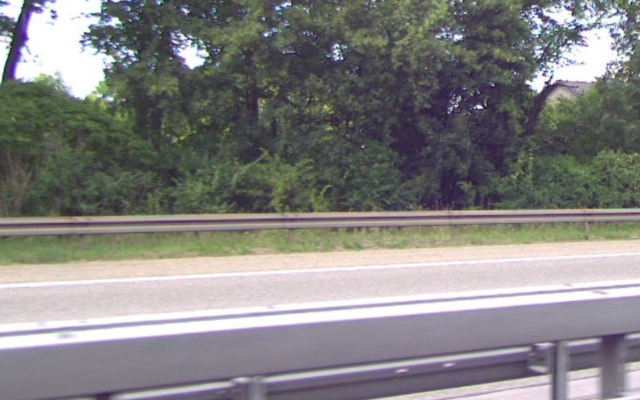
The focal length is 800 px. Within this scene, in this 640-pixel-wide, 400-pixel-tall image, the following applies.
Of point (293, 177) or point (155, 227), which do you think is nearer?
point (155, 227)

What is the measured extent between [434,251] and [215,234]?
4.79 metres

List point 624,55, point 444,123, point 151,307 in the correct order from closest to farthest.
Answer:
point 151,307 → point 444,123 → point 624,55

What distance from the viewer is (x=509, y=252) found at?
51.3 feet

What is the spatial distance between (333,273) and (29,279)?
4368 mm

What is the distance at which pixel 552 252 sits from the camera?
51.3 ft

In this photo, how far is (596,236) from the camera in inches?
733

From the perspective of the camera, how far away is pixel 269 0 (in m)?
21.1

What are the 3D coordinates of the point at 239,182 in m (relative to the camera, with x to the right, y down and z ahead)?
(-1.88, -0.44, 20.17)

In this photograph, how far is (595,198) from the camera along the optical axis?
23019mm

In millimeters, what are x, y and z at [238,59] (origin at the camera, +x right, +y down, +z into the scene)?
(-1943, -3331, 20289)

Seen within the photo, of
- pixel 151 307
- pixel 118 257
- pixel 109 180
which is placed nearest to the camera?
pixel 151 307

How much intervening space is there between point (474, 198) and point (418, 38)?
522 cm

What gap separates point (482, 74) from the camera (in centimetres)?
2118

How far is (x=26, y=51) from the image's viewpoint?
3055cm

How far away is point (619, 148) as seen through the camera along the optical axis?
2410cm

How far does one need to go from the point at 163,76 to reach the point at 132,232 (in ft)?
13.9

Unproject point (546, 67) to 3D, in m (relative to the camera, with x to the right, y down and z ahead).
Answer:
(8.13, -4.56, 27.95)

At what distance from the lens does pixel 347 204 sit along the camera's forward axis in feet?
70.8

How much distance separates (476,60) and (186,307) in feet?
41.6

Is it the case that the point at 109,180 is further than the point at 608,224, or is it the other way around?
the point at 608,224

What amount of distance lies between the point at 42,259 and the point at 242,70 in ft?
23.6
